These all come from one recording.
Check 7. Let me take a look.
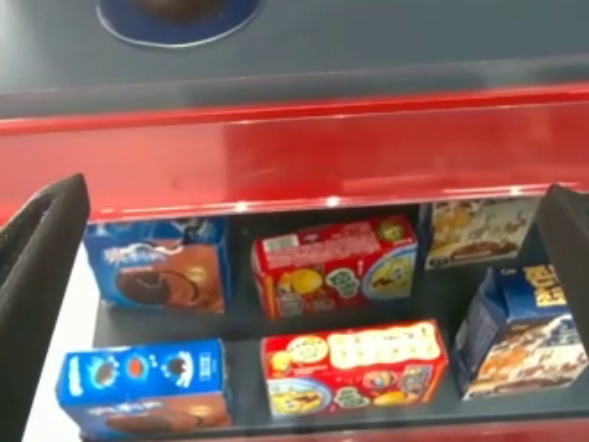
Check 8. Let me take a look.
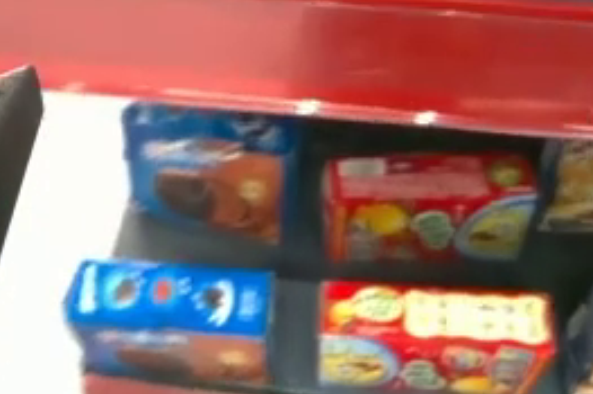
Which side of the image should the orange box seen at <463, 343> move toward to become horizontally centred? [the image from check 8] Left
